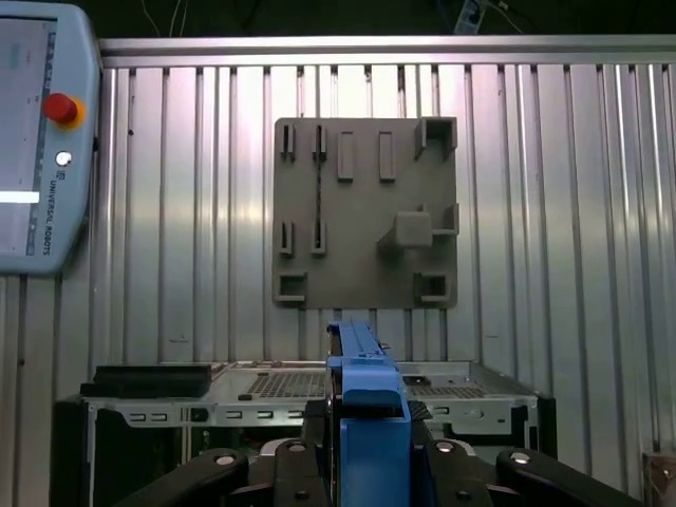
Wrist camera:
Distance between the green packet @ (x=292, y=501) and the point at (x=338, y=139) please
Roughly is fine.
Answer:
I don't see a green packet.
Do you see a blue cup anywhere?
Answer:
no
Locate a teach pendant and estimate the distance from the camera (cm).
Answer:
(x=43, y=137), 45 centimetres
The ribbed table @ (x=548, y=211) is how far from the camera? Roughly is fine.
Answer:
roughly 48 centimetres
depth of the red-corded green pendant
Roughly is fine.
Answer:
I can't see the red-corded green pendant here.
